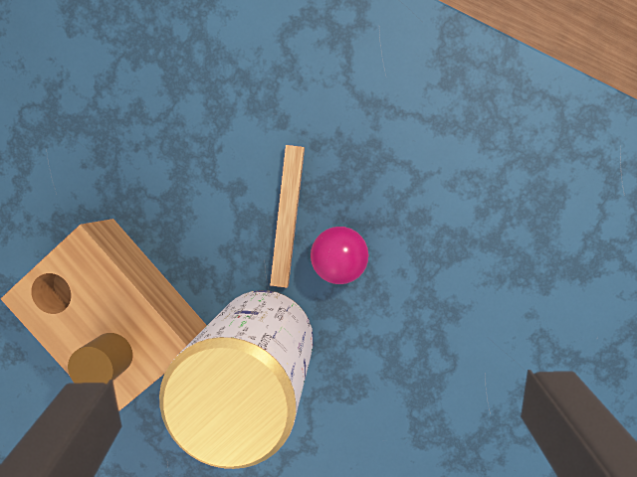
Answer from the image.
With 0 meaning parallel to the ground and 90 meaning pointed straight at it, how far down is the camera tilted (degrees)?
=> approximately 81°
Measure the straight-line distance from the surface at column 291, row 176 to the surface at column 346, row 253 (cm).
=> approximately 7 centimetres
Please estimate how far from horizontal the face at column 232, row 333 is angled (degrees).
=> approximately 89°
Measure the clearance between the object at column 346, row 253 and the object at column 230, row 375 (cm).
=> approximately 3 centimetres
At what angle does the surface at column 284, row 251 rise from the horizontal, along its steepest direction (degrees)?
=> approximately 0°
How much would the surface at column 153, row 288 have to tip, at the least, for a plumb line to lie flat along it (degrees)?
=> approximately 0°
